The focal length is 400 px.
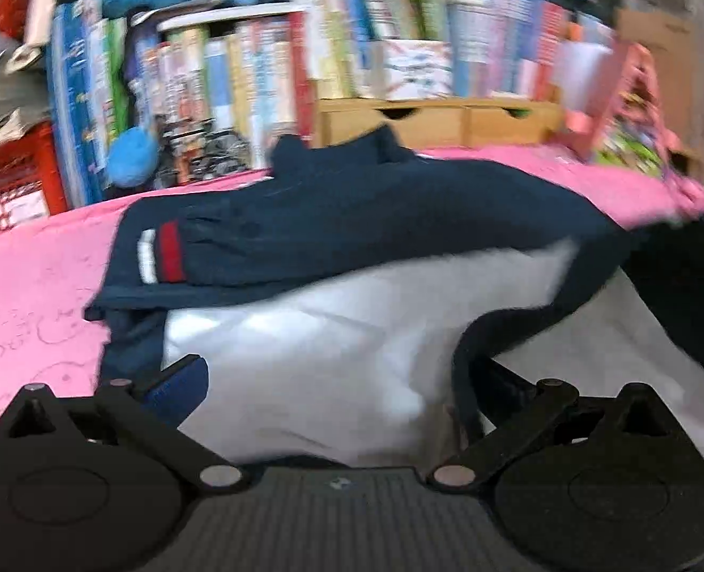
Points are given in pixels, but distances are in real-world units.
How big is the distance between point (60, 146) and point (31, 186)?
65mm

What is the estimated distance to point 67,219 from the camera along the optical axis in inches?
15.93

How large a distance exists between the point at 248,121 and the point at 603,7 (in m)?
0.733

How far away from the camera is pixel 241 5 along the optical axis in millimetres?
424

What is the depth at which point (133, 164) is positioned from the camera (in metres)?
0.412

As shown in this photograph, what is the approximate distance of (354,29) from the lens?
1.705 ft

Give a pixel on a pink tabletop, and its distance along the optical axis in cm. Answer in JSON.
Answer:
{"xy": [4, 322], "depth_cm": 24.6}

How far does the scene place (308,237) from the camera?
308 millimetres

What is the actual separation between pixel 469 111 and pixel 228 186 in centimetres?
39.2

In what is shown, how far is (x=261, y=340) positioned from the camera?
0.224m

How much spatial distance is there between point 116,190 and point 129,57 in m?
0.177

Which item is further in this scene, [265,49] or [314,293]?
[265,49]

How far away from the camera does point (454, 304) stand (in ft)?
0.812

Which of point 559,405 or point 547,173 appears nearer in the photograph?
point 559,405

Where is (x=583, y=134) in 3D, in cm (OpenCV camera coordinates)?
(39.6, -25.0, 55.9)

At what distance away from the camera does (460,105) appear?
1.869 feet

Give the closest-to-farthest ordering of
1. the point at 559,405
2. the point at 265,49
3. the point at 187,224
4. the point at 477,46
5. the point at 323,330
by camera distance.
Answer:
the point at 559,405 < the point at 323,330 < the point at 187,224 < the point at 265,49 < the point at 477,46

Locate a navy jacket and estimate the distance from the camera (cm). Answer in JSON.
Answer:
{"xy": [352, 222], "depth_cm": 32.9}

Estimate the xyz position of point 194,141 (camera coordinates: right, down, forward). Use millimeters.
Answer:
(-214, -195, 488)
